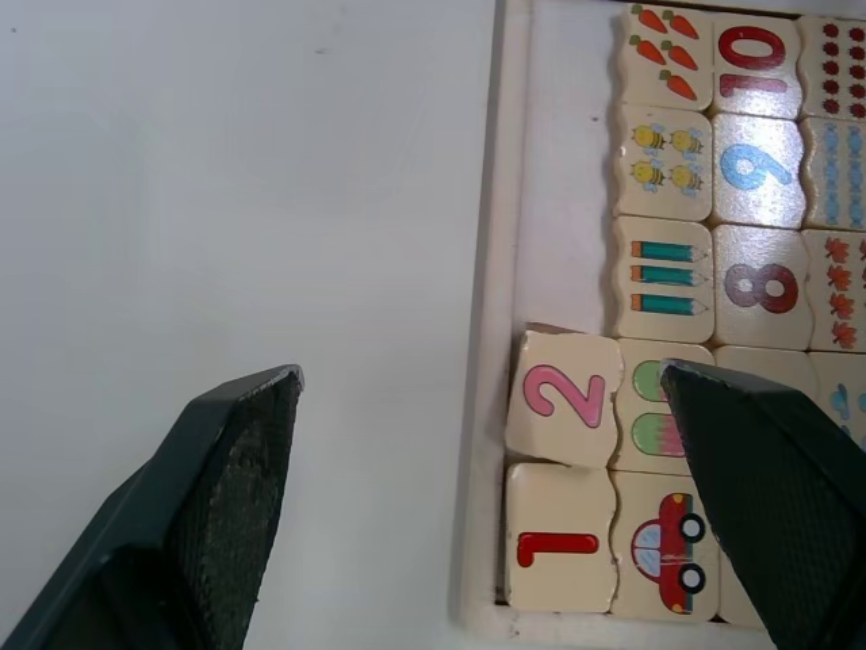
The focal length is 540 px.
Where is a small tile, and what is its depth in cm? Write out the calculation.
Position in the image: (560, 508)
Opposite edges: (560, 466), (560, 611)
Size in pixels = 611 - 466 = 145 px
Real size: about 3.6 cm
Distance from the camera = focal length * real size / size in pixels = 540 * 3.6 / 145 = 13.4 cm
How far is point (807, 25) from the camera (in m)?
0.17
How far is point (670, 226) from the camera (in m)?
0.15
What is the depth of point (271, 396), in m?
0.09
